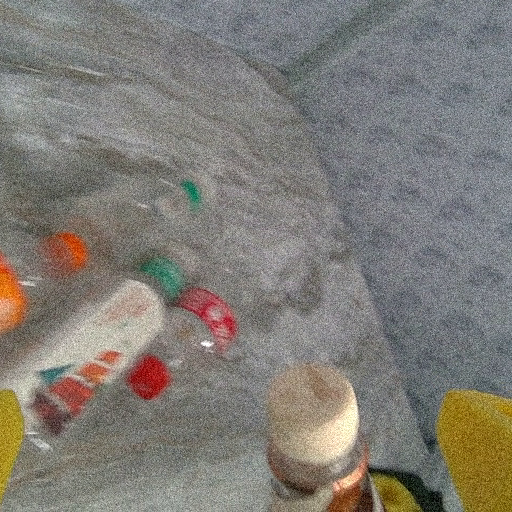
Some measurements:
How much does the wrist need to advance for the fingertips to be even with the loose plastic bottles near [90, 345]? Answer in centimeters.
13.6
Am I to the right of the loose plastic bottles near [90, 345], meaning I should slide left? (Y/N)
Y.
